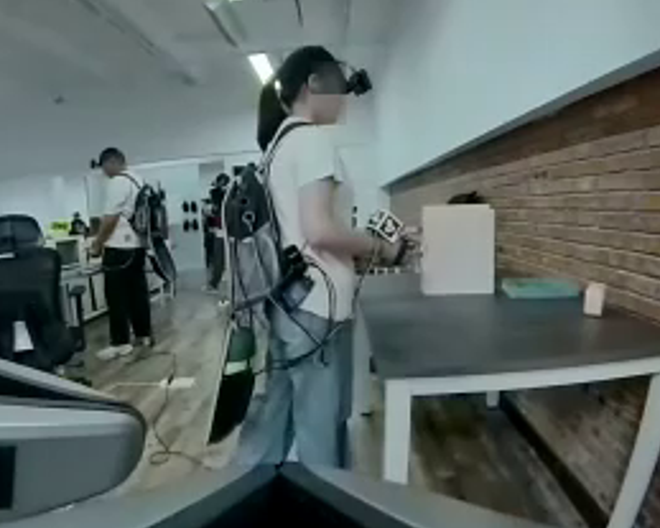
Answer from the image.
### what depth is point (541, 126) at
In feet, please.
5.0 feet

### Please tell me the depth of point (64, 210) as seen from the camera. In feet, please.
15.2 feet

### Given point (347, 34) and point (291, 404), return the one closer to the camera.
point (291, 404)

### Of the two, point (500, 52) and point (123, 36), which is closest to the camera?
point (500, 52)

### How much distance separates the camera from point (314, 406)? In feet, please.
3.7 feet

